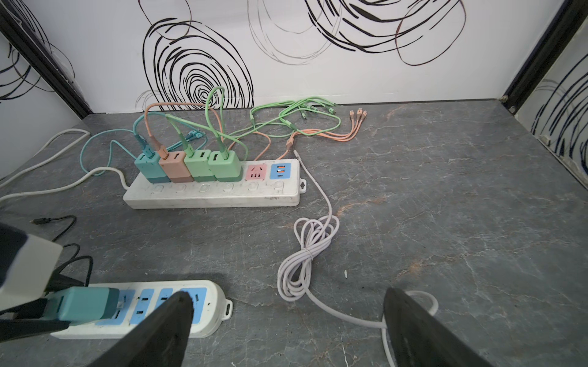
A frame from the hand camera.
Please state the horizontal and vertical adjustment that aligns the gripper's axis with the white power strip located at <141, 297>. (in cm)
left: 17.3 / down: 13.2

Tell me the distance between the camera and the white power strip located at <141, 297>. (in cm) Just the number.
24.1

